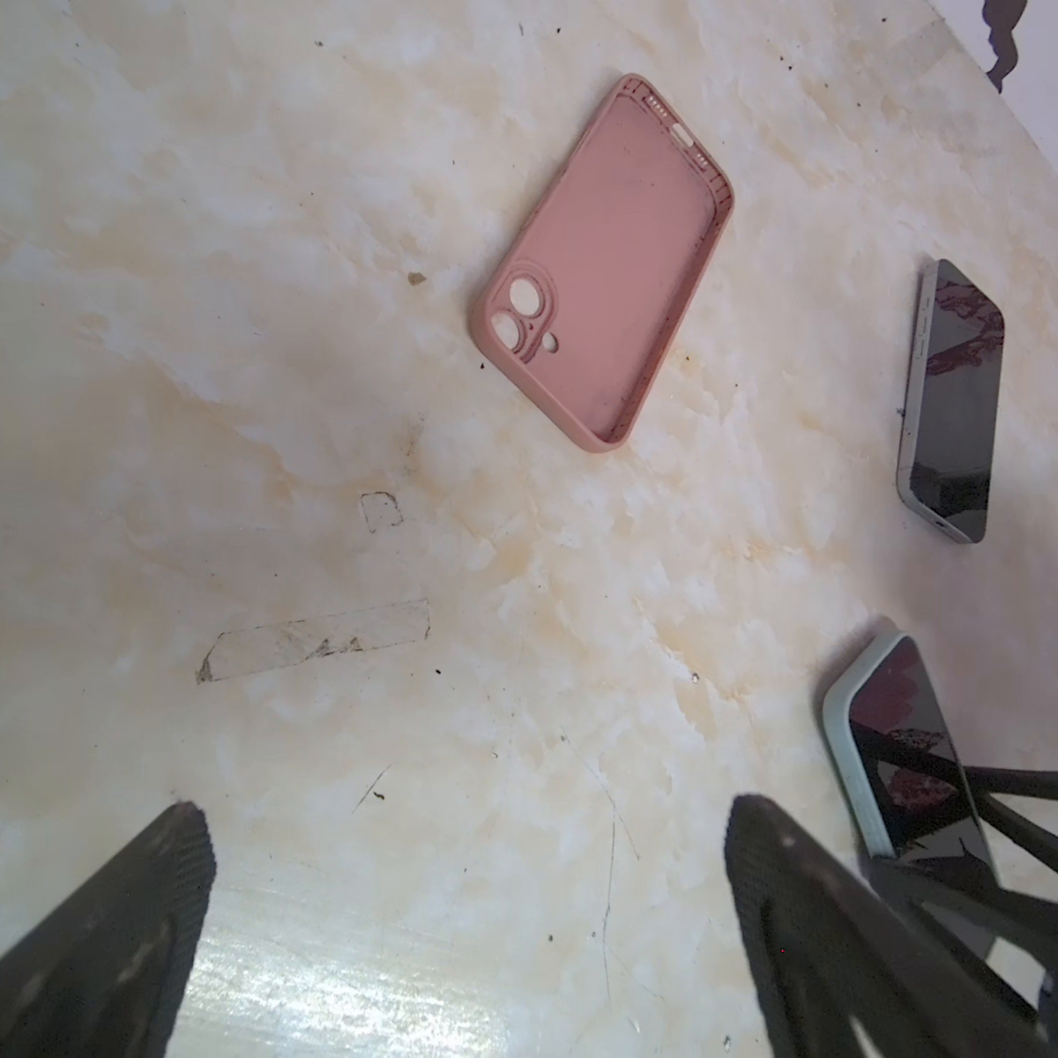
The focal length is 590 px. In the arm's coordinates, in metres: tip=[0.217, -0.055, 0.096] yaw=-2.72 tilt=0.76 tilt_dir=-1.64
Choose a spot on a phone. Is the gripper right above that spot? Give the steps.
Phone: pixel (945, 460)
Going straight down, the gripper lands at: (334, 743)
Error right in the picture ≈ 0.326 m
Error up in the picture ≈ 0.113 m
Picture right, in the arm's axes = (cos(yaw), sin(yaw)) = (cos(-2.72), sin(-2.72)) = (-0.912, -0.409)
Picture up, in the arm's axes = (-sin(yaw), cos(yaw)) = (0.409, -0.912)
Move = error right × picture right + error up × picture up = 0.326 × (-0.912, -0.409) + 0.113 × (0.409, -0.912) = (-0.251, -0.236) m
Goal = tip + move = (0.217, -0.055) + (-0.251, -0.236) = (-0.034, -0.291) m
Length of the move = √((-0.251)² + (-0.236)²) = 0.345 m
Lined up (within 0.02 m)? 0.345 ≥ 0.02, so no
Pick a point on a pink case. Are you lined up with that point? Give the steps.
Pink case: pixel (616, 240)
Going straight down, the gripper lands at: (334, 743)
Error right in the picture ≈ 0.109 m
Error up in the picture ≈ 0.179 m
Picture right, in the arm's axes = (cos(yaw), sin(yaw)) = (cos(-2.72), sin(-2.72)) = (-0.912, -0.409)
Picture up, in the arm's axes = (-sin(yaw), cos(yaw)) = (0.409, -0.912)
Move = error right × picture right + error up × picture up = 0.109 × (-0.912, -0.409) + 0.179 × (0.409, -0.912) = (-0.026, -0.208) m
Goal = tip + move = (0.217, -0.055) + (-0.026, -0.208) = (0.191, -0.263) m
Length of the move = √((-0.026)² + (-0.208)²) = 0.210 m
Lined up (within 0.02 m)? 0.210 ≥ 0.02, so no
